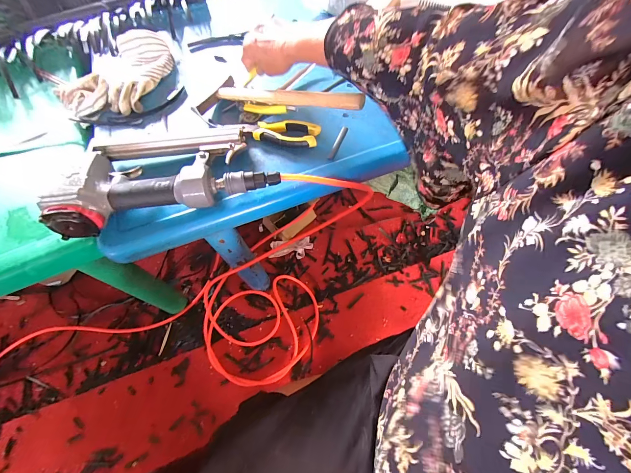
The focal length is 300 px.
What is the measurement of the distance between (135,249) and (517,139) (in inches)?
17.07

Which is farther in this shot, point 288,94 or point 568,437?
point 288,94

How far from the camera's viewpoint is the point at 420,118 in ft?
0.985

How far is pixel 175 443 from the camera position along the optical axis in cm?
70.6

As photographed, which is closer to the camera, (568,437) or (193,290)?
(568,437)

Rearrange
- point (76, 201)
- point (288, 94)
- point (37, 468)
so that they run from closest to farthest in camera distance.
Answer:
point (76, 201)
point (288, 94)
point (37, 468)

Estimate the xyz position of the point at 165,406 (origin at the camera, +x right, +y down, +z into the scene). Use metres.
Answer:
(-0.377, 0.428, 0.751)

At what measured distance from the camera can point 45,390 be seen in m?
0.782

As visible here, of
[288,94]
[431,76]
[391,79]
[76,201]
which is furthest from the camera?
[288,94]

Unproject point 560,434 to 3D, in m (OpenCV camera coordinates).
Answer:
(0.120, 0.097, 0.146)

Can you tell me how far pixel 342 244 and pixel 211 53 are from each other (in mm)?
597

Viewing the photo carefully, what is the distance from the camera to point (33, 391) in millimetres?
785

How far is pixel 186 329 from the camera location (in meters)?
0.848

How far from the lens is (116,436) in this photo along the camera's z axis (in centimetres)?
72.0

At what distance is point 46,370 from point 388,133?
1054 millimetres

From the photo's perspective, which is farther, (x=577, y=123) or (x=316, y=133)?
(x=316, y=133)

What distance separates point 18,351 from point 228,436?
0.840m

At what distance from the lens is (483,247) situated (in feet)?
0.688

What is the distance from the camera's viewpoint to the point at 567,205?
16.6 cm

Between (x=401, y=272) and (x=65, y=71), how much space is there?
3.046 feet

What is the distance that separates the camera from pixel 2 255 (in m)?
0.401

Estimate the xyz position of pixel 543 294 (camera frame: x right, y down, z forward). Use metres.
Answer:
(0.117, 0.030, 0.153)

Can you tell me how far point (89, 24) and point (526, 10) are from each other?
815 millimetres
